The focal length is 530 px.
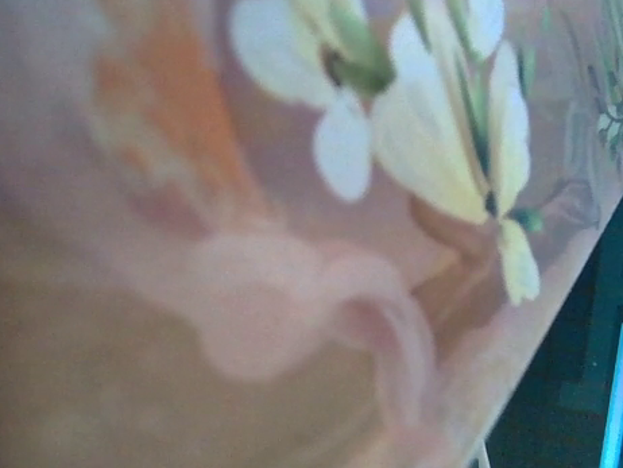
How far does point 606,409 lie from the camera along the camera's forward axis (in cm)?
59.7

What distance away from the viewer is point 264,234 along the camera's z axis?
0.046 meters

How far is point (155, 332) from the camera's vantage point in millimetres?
38

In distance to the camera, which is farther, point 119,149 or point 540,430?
point 540,430

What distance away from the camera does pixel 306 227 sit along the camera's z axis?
0.159 ft

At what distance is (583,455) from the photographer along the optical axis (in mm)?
612

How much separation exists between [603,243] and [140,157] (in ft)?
2.100

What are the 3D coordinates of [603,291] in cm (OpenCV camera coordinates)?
(32.9, 6.6, 58.7)

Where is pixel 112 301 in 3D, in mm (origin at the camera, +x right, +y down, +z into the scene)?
(-14, 5, 37)

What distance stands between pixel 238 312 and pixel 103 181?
0.047ft

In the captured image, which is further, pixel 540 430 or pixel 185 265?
pixel 540 430

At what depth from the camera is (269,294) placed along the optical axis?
1.76 inches

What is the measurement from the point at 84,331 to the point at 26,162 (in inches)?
0.46

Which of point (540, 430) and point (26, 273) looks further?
point (540, 430)

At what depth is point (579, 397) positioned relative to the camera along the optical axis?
0.609 m

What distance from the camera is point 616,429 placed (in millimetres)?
589

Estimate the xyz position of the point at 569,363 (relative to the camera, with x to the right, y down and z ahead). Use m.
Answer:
(0.305, 0.153, 0.610)

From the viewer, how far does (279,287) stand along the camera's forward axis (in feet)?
0.149
